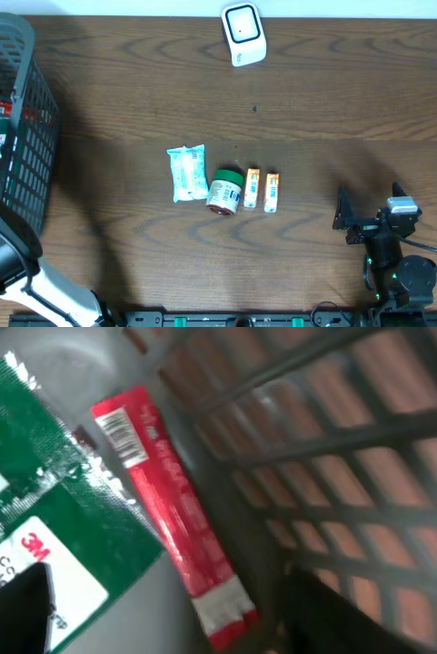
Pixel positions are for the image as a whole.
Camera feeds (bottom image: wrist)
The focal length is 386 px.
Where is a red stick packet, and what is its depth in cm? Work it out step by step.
Location: (166, 512)
Edge pixels: (116, 395), (241, 635)
Size in pixels = √((241 - 116)² + (635 - 395)²) = 271 px
True size ≈ 16.0 cm
Distance = focal length × true size / size in pixels = 386 × 16.0 / 271 = 22.8 cm
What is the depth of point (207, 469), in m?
0.237
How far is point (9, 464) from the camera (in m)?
0.203
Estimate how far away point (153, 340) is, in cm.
20.7
